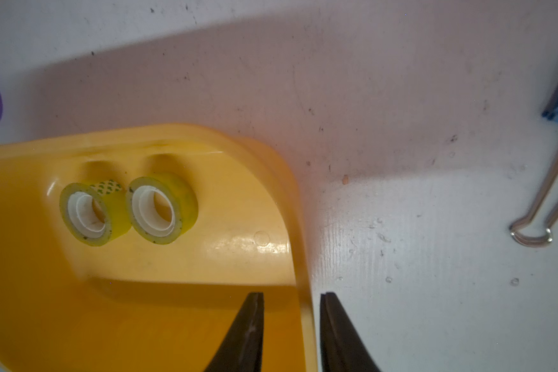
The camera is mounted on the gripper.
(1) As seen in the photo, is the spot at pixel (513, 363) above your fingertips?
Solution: No.
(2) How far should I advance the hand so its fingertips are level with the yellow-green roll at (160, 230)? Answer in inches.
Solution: 2.4 in.
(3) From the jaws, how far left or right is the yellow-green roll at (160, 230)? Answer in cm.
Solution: 10.0 cm to the left.
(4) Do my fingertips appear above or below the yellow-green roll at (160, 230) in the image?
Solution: Below.
